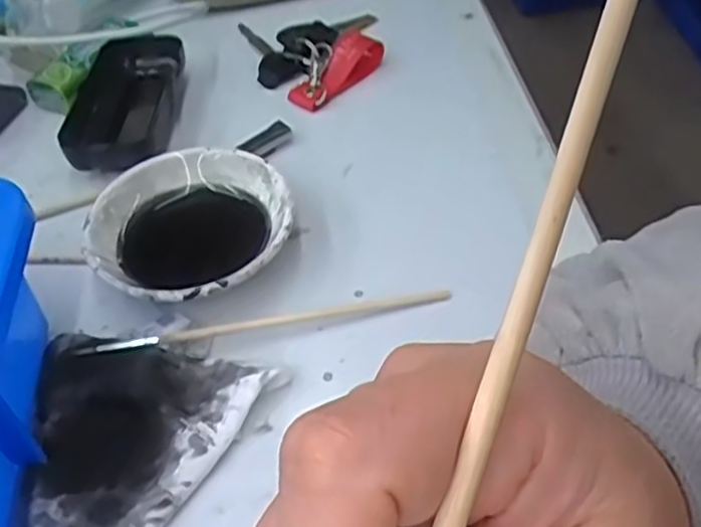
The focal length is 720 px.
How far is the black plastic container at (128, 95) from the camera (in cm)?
41.6
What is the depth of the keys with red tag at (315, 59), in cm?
45.0
